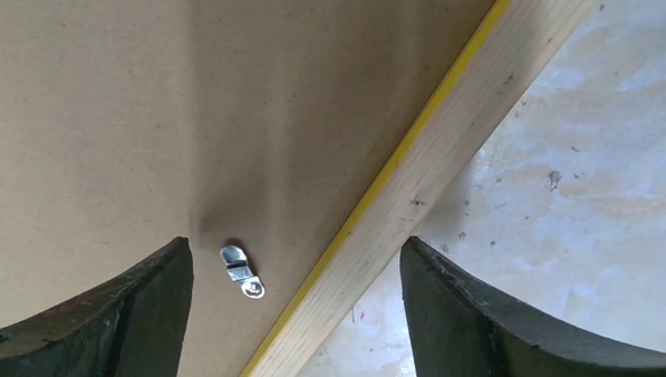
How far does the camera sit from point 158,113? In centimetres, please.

13.8 cm

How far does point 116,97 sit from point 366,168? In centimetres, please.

7.6 cm

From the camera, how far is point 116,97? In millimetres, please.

136 mm

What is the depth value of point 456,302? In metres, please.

0.096 m

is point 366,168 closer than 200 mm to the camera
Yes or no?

yes

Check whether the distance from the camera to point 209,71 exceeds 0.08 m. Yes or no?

yes

